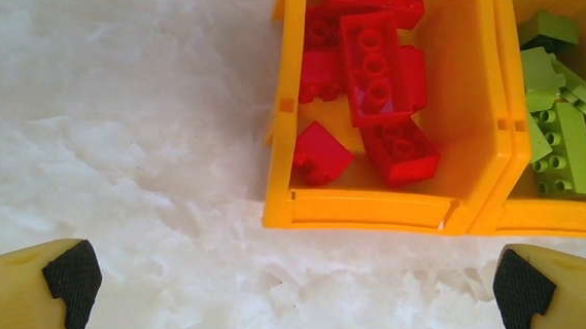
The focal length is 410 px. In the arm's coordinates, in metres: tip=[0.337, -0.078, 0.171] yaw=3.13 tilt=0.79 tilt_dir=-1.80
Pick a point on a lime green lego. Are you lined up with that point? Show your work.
Lime green lego: at (567, 173)
Going straight down, the gripper lands at: (236, 251)
Offset right in the picture ≈ 0.209 m
Offset up in the picture ≈ 0.050 m
Picture right, in the arm's axes = (cos(yaw), sin(yaw)) = (cos(3.13), sin(3.13)) = (-1.000, 0.012)
Picture up, in the arm's axes = (-sin(yaw), cos(yaw)) = (-0.012, -1.000)
Move = offset right × picture right + offset up × picture up = 0.209 × (-1.000, 0.012) + 0.050 × (-0.012, -1.000) = (-0.210, -0.047) m
Goal = tip + move = (0.337, -0.078) + (-0.210, -0.047) = (0.127, -0.125) m
Distance to move = √((-0.210)² + (-0.047)²) = 0.215 m
Lined up (within 0.02 m)? 0.215 ≥ 0.02, so no
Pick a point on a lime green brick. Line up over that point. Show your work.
Lime green brick: at (544, 84)
Going straight down, the gripper lands at: (236, 251)
Offset right in the picture ≈ 0.185 m
Offset up in the picture ≈ 0.103 m
Picture right, in the arm's axes = (cos(yaw), sin(yaw)) = (cos(3.13), sin(3.13)) = (-1.000, 0.012)
Picture up, in the arm's axes = (-sin(yaw), cos(yaw)) = (-0.012, -1.000)
Move = offset right × picture right + offset up × picture up = 0.185 × (-1.000, 0.012) + 0.103 × (-0.012, -1.000) = (-0.186, -0.101) m
Goal = tip + move = (0.337, -0.078) + (-0.186, -0.101) = (0.151, -0.179) m
Distance to move = √((-0.186)² + (-0.101)²) = 0.212 m
Lined up already (within 0.02 m)? 0.212 ≥ 0.02, so no
